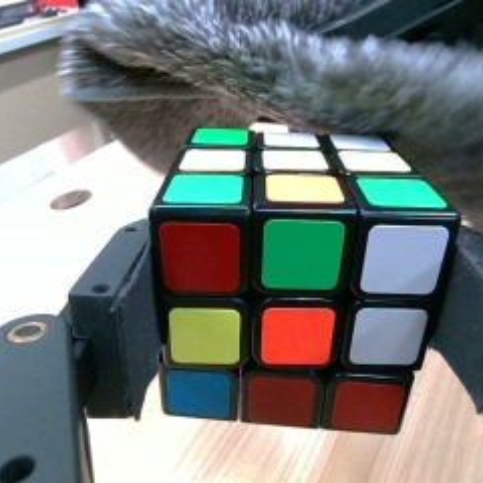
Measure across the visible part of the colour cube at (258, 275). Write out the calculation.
Real size ≈ 5.1 cm
Opposite edges: (153, 267), (444, 290)
Size in pixels = sqrt((444 - 153)^2 + (290 - 267)^2) = 292 px
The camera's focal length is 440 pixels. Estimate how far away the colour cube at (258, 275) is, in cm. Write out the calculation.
Depth = focal length * real size / size in pixels = 440 * 5.1 / 292 = 7.7 cm
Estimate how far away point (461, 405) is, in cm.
22.4
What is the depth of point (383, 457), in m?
0.208
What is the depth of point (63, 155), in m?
1.970
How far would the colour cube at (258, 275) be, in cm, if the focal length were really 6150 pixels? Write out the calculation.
Depth = focal length * real size / size in pixels = 6150 * 5.1 / 292 = 107.4 cm
